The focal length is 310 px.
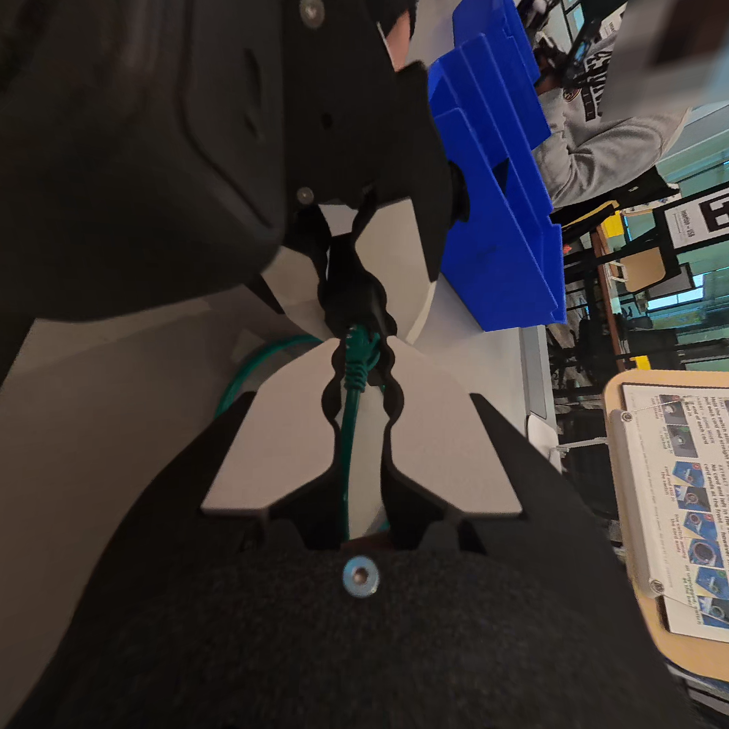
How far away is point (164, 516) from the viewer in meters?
0.06

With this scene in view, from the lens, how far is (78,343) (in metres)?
0.14

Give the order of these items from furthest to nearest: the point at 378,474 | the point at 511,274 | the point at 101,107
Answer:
the point at 511,274
the point at 378,474
the point at 101,107

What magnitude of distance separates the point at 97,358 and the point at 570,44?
397.4 cm

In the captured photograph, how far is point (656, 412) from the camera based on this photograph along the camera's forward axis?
0.41 metres

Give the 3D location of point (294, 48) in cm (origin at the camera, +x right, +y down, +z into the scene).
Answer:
(-1.8, -7.9, 7.7)

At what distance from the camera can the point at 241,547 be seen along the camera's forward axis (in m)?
0.06

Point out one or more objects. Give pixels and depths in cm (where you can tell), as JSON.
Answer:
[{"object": "green connector boot", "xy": [361, 355], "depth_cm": 13.4}, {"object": "cord", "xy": [349, 433]}, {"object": "grey sweatshirt", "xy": [599, 142], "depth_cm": 89.2}, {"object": "board", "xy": [679, 513], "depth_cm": 36.6}]

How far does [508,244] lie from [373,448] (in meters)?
0.25

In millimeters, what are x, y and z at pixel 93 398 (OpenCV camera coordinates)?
(-119, 15, 135)

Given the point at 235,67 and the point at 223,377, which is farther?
the point at 223,377

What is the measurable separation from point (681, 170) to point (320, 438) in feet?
25.56

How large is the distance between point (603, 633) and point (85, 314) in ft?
0.28

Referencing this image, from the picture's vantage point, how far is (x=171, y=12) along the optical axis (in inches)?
1.00

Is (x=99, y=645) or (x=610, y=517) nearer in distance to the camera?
(x=99, y=645)

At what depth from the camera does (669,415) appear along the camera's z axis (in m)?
0.41

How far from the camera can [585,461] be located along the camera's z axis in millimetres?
1619

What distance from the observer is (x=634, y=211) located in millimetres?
2521
